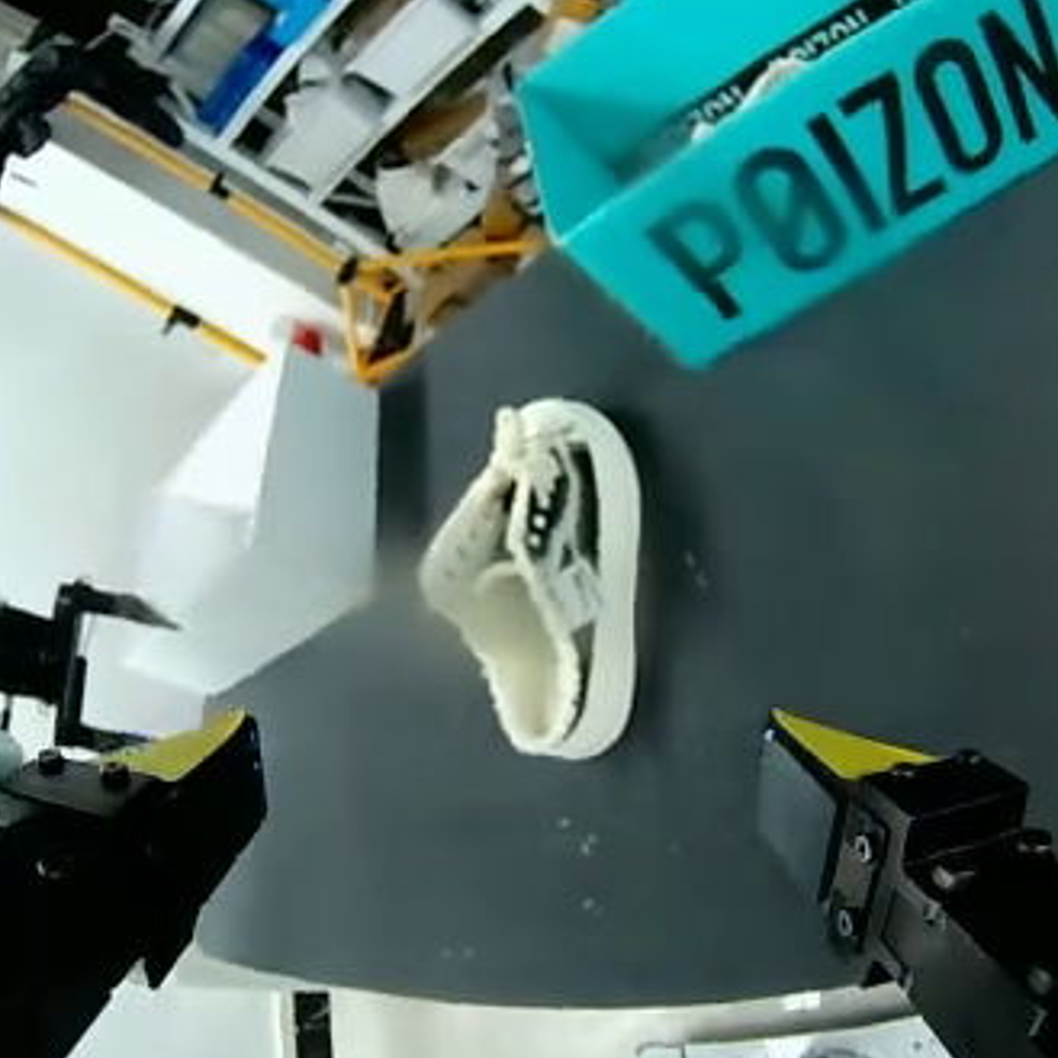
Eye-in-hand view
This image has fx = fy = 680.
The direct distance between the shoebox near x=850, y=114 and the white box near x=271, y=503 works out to 22 inches.
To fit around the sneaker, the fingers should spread 6 inches.
